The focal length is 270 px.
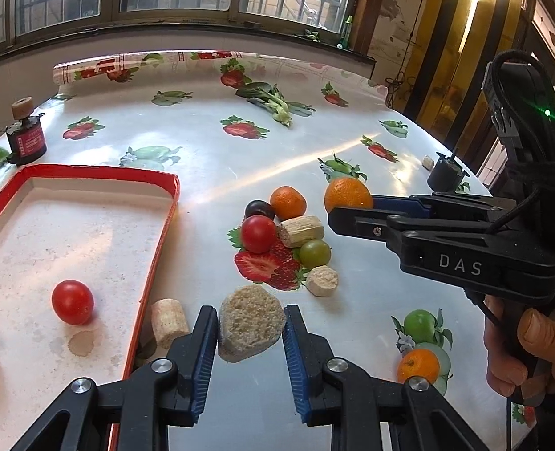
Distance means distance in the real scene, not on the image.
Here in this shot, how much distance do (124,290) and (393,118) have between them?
74.4cm

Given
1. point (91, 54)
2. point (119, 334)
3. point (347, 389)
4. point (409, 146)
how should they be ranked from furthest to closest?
point (91, 54)
point (409, 146)
point (119, 334)
point (347, 389)

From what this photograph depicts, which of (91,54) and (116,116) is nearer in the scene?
(116,116)

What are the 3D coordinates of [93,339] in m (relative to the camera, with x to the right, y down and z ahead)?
(-0.126, 0.078, 0.146)

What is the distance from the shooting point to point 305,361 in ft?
0.26

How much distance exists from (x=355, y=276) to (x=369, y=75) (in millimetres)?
1479

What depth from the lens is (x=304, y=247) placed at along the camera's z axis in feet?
0.78

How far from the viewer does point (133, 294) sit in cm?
18.1

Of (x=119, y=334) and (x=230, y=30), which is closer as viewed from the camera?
(x=119, y=334)

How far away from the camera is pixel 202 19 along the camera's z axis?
1.05 meters

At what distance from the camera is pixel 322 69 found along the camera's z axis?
24.82 inches

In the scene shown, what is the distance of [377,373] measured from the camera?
0.18 m

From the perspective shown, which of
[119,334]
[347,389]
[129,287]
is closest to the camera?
[347,389]

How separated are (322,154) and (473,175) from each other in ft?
1.10

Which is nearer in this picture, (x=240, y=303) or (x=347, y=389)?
(x=347, y=389)

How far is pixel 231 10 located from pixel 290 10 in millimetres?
356

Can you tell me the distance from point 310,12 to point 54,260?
5.463 feet

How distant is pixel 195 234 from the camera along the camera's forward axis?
0.24 m

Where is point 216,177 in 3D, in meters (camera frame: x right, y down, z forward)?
(-0.070, -0.056, 0.309)

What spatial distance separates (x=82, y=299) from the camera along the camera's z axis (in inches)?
5.67

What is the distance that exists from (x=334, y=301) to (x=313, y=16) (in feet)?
5.30

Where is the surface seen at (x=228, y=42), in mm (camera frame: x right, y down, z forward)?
(-208, -883, 1095)

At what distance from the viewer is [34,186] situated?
23.0 cm
